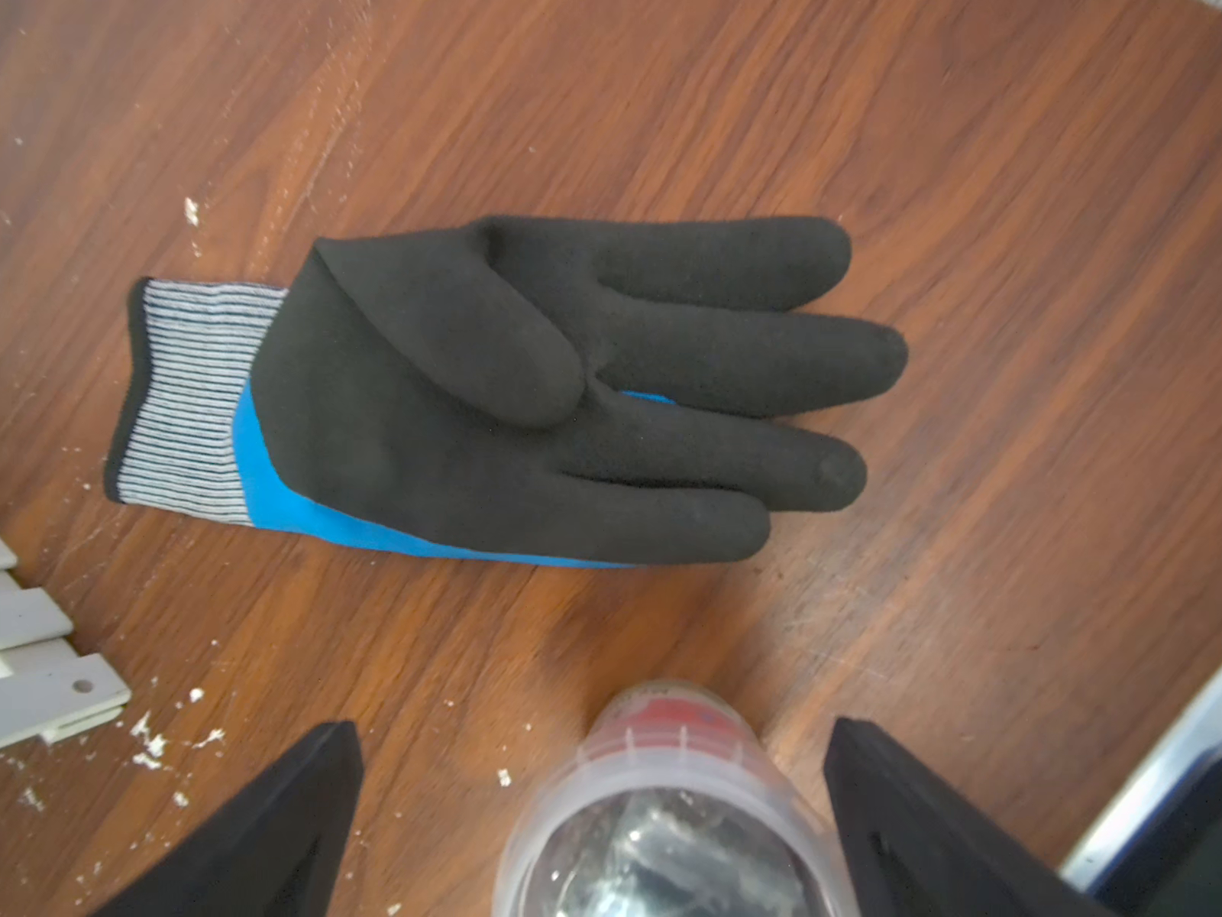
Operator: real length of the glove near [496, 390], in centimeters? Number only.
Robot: 25.7
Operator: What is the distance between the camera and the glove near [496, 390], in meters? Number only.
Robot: 0.151
